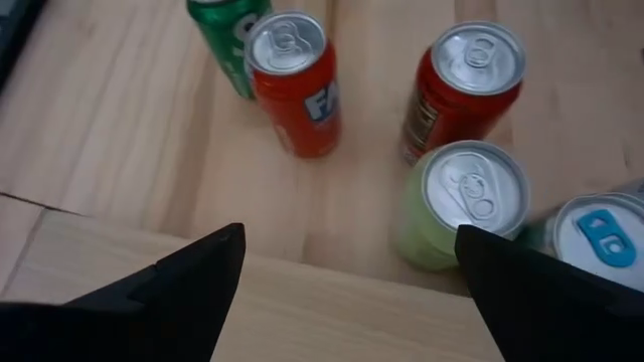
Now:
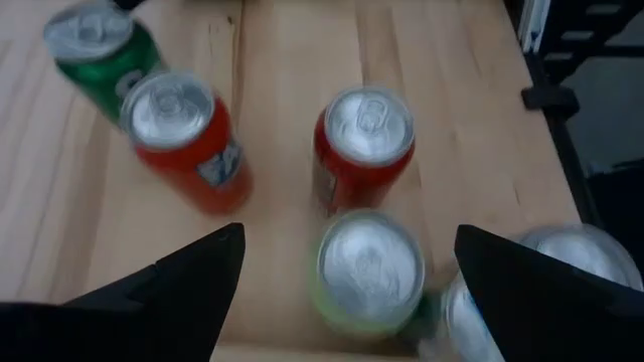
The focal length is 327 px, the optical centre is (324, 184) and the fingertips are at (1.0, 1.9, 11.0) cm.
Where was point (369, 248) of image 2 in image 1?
[474, 175]
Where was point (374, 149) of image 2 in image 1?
[482, 82]
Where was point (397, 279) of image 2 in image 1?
[501, 204]
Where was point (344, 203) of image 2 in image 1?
[440, 143]
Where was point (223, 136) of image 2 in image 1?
[330, 72]
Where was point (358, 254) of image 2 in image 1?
[462, 180]
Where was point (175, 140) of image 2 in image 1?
[290, 70]
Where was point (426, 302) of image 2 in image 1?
[526, 232]
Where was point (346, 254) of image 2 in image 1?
[450, 180]
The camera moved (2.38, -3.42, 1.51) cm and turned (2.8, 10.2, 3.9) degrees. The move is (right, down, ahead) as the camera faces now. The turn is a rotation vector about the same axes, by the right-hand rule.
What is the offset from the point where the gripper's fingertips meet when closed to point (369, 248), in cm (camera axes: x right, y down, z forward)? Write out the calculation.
In image 1: (474, 175)
Lens distortion: small
Without the rotation = (474, 175) rotated by (-2.8, -10.2, -3.9) degrees = (408, 183)
Shift in y = 183 − 248 = -65 px
Pixels from centre = 183 − 184 = -1 px
Depth = (focal length × move down − pixels from centre × move ahead) ÷ shift = (327 × (-3.42) − (-1) × 1.51) ÷ (-65) = (-1118.34 − (-1.51)) ÷ (-65) = -1116.83 ÷ (-65) = 17.2 cm
Right of the camera = (x − centre x) × depth ÷ focal length = (369 − 324) × 17.2 ÷ 327 = 2.4 cm
Down from the camera = (y − centre y) × depth ÷ focal length = (248 − 184) × 17.2 ÷ 327 = 3.4 cm
From the fingertips = (right, down, depth) − fingertips = (2.4, 3.4, 17.2) − (1.0, 1.9, 11.0) = (1.4, 1.5, 6.2) cm
Between the fingers? no
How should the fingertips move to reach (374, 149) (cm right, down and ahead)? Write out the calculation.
In image 1: (482, 82)
Lens distortion: small
Without the rotation = (482, 82) rotated by (-2.8, -10.2, -3.9) degrees = (408, 97)
Shift in y = 97 − 149 = -52 px
Pixels from centre = 97 − 184 = -87 px
Depth = (focal length × move down − pixels from centre × move ahead) ÷ shift = (327 × (-3.42) − (-87) × 1.51) ÷ (-52) = (-1118.34 − (-131.37)) ÷ (-52) = -986.97 ÷ (-52) = 19.0 cm
Right of the camera = (x − centre x) × depth ÷ focal length = (374 − 324) × 19.0 ÷ 327 = 2.9 cm
Down from the camera = (y − centre y) × depth ÷ focal length = (149 − 184) × 19.0 ÷ 327 = -2.0 cm
From the fingertips = (right, down, depth) − fingertips = (2.9, -2.0, 19.0) − (1.0, 1.9, 11.0) = (1.9, -3.9, 8.0) cm
Between the fingers? no
